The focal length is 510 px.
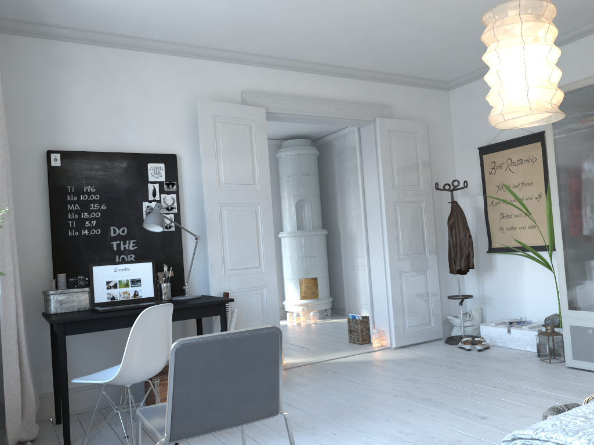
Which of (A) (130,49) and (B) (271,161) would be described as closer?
(A) (130,49)

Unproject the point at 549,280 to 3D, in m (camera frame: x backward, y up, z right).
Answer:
(-4.91, -0.47, 2.40)

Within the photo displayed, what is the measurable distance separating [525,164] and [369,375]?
8.53 feet

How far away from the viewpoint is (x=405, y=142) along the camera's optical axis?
5.38 meters

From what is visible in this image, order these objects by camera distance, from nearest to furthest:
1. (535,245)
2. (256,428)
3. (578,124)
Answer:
(256,428), (535,245), (578,124)

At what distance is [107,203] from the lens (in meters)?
3.88

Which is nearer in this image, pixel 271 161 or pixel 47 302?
pixel 47 302

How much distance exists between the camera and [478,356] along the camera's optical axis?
459 cm

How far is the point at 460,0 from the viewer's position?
12.5 ft

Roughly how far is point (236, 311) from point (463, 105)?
11.6ft

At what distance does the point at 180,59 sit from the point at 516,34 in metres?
2.85

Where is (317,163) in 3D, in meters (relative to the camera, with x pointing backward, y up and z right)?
(-7.94, 1.05, 0.31)

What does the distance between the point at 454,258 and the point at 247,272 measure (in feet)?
7.20

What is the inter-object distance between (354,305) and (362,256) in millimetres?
786

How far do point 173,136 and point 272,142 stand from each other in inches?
154

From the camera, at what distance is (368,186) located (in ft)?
17.8

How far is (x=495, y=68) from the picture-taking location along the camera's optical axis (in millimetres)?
2377

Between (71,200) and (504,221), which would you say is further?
(504,221)

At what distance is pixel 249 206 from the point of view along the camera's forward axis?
4.42 metres

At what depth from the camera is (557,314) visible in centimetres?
450

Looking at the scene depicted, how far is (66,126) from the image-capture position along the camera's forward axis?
3.83 metres

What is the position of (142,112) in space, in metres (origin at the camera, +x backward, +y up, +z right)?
(-4.12, 0.96, -1.24)

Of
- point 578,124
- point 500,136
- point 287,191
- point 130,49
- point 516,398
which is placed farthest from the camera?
point 287,191
